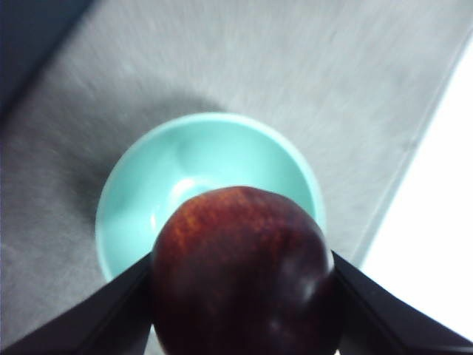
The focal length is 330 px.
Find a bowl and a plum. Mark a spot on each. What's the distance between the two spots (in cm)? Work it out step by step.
Bowl: pixel (199, 169), depth ≈ 23.4 cm
Plum: pixel (242, 272), depth ≈ 8.6 cm
Gap across the image ≈ 4.2 cm
Depth gap = 23.4 - 8.6 = 14.8 cm
Total distance = √(gap across the image² + depth gap²) = √(4.2² + 14.8²) = 15.4 cm
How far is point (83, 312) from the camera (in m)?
0.082
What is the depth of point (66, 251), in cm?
21.3
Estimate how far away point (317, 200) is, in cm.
20.4
